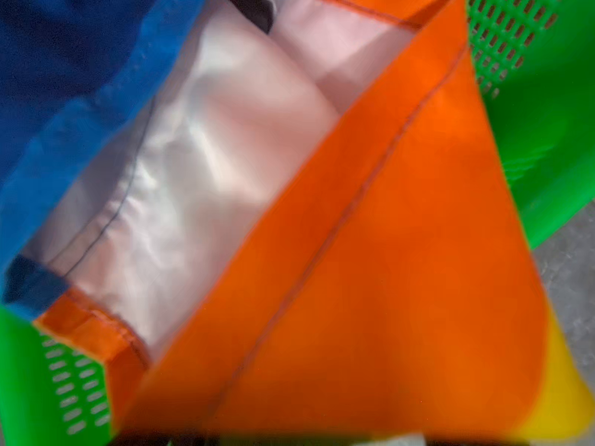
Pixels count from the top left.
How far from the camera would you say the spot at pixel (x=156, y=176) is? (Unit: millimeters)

91 mm

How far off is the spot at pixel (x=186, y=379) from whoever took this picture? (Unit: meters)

0.066 m

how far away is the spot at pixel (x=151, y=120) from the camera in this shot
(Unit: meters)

0.094 m

